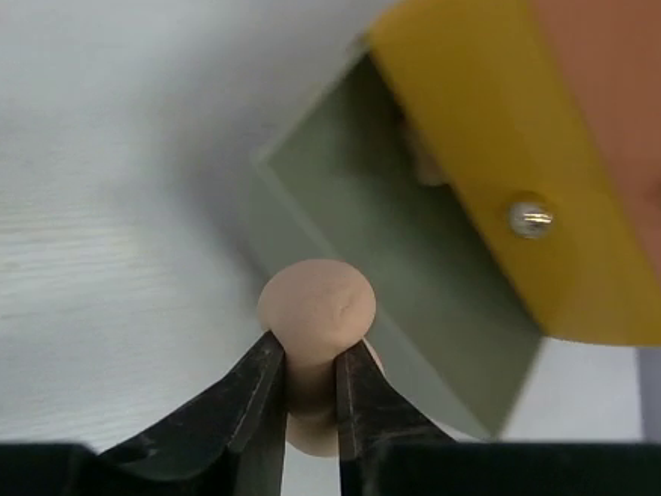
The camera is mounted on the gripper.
**Which is at less depth: the drawer at pixel (376, 214) or the surface at (317, 419)?
[a] the surface at (317, 419) [b] the drawer at pixel (376, 214)**
a

**How much distance separates the camera from the surface at (32, 278)?
[a] 13.8 centimetres [b] 27.4 centimetres**
b

**What's the distance between the drawer at pixel (376, 214) and the surface at (295, 406)?
[a] 26.0 centimetres [b] 77.0 centimetres [c] 15.1 centimetres [d] 44.7 centimetres**
a

**What's the z-distance of the surface at (8, 73) from the camera?
[a] 27.3 centimetres [b] 43.2 centimetres**
a

